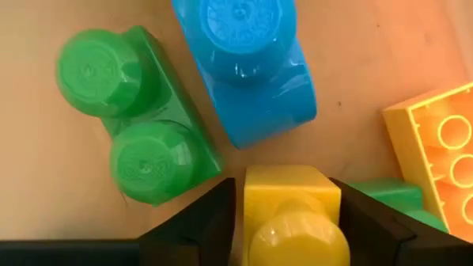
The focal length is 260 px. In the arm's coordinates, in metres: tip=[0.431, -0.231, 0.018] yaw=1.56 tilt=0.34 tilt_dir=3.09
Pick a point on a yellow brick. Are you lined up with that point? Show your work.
Yellow brick: at (292, 207)
Spot straight below the gripper: (278, 187)
Offset right in the picture ≈ 0.000 m
Offset up in the picture ≈ 0.001 m
Picture right, in the arm's axes = (cos(yaw), sin(yaw)) = (cos(1.56), sin(1.56)) = (0.011, 1.000)
Picture up, in the arm's axes = (-sin(yaw), cos(yaw)) = (-1.000, 0.011)
Move = offset right × picture right + offset up × picture up = 0.000 × (0.011, 1.000) + 0.001 × (-1.000, 0.011) = (-0.001, 0.000) m
Target = tip + move = (0.431, -0.231) + (-0.001, 0.000) = (0.430, -0.231) m
Distance to move = √((-0.001)² + 0.000²) = 0.001 m
Lined up (within 0.02 m)? 0.001 < 0.02, so yes
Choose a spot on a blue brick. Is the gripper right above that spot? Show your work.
Blue brick: at (249, 67)
Spot straight below the gripper: (278, 187)
Offset right in the picture ≈ -0.011 m
Offset up in the picture ≈ 0.038 m
Picture right, in the arm's axes = (cos(yaw), sin(yaw)) = (cos(1.56), sin(1.56)) = (0.011, 1.000)
Picture up, in the arm's axes = (-sin(yaw), cos(yaw)) = (-1.000, 0.011)
Move = offset right × picture right + offset up × picture up = -0.011 × (0.011, 1.000) + 0.038 × (-1.000, 0.011) = (-0.038, -0.011) m
Target = tip + move = (0.431, -0.231) + (-0.038, -0.011) = (0.393, -0.242) m
Distance to move = √((-0.038)² + (-0.011)²) = 0.040 m
Lined up (within 0.02 m)? 0.040 ≥ 0.02, so no
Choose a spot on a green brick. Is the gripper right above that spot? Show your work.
Green brick: at (135, 126)
Spot straight below the gripper: (278, 187)
Offset right in the picture ≈ -0.047 m
Offset up in the picture ≈ 0.024 m
Picture right, in the arm's axes = (cos(yaw), sin(yaw)) = (cos(1.56), sin(1.56)) = (0.011, 1.000)
Picture up, in the arm's axes = (-sin(yaw), cos(yaw)) = (-1.000, 0.011)
Move = offset right × picture right + offset up × picture up = -0.047 × (0.011, 1.000) + 0.024 × (-1.000, 0.011) = (-0.025, -0.047) m
Target = tip + move = (0.431, -0.231) + (-0.025, -0.047) = (0.406, -0.278) m
Distance to move = √((-0.025)² + (-0.047)²) = 0.053 m
Lined up (within 0.02 m)? 0.053 ≥ 0.02, so no
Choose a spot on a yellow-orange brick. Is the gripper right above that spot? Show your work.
Yellow-orange brick: at (451, 150)
Spot straight below the gripper: (278, 187)
Offset right in the picture ≈ 0.067 m
Offset up in the picture ≈ 0.016 m
Picture right, in the arm's axes = (cos(yaw), sin(yaw)) = (cos(1.56), sin(1.56)) = (0.011, 1.000)
Picture up, in the arm's axes = (-sin(yaw), cos(yaw)) = (-1.000, 0.011)
Move = offset right × picture right + offset up × picture up = 0.067 × (0.011, 1.000) + 0.016 × (-1.000, 0.011) = (-0.015, 0.067) m
Target = tip + move = (0.431, -0.231) + (-0.015, 0.067) = (0.416, -0.164) m
Distance to move = √((-0.015)² + 0.067²) = 0.069 m
Lined up (within 0.02 m)? 0.069 ≥ 0.02, so no
